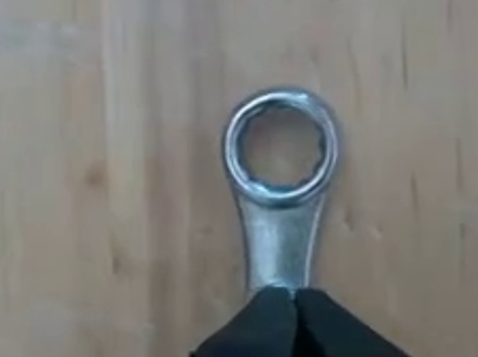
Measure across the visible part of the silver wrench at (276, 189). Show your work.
True size: about 1.7 cm
Edge pixels: (234, 197), (331, 181)
Apparent size = sqrt((331 - 234)^2 + (197 - 181)^2) = 98 px
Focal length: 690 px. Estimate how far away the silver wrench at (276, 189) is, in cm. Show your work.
Depth = focal length * true size / apparent size = 690 * 1.7 / 98 = 12.0 cm
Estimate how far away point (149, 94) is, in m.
0.126
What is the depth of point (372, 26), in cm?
11.9
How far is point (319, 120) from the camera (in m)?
0.118
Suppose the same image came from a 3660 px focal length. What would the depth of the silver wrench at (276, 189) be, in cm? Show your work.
Depth = focal length * true size / apparent size = 3660 * 1.7 / 98 = 63.5 cm
